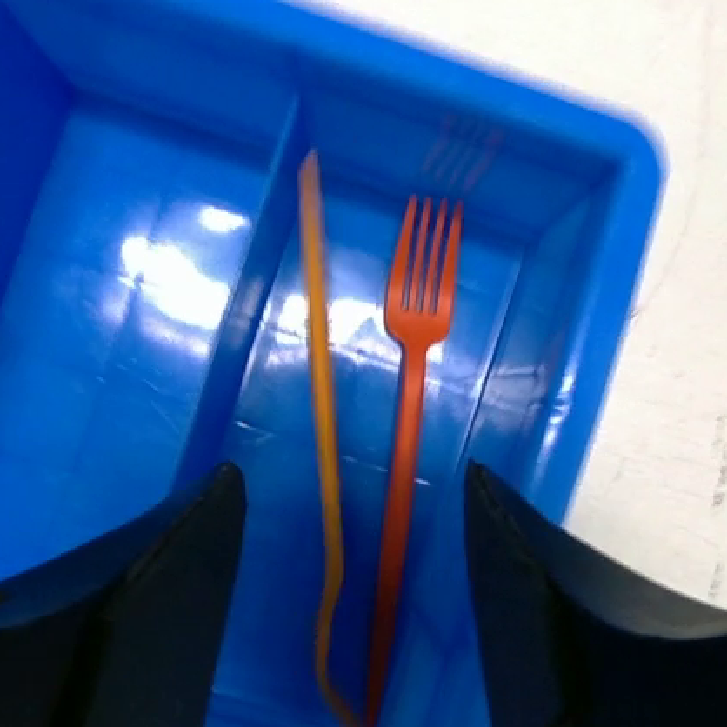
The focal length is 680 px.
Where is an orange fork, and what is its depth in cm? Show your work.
Position in the image: (421, 287)
Edges: (367, 706), (431, 211)
Span in pixels = sqrt((431 - 367)^2 + (706 - 211)^2) = 499 px
Real span: about 16.5 cm
Distance = focal length * real span / span in pixels = 680 * 16.5 / 499 = 22.5 cm
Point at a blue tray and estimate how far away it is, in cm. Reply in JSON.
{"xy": [70, 327], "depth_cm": 22.5}
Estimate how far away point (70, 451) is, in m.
0.224
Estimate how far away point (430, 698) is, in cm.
18.1
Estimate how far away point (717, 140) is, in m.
0.246
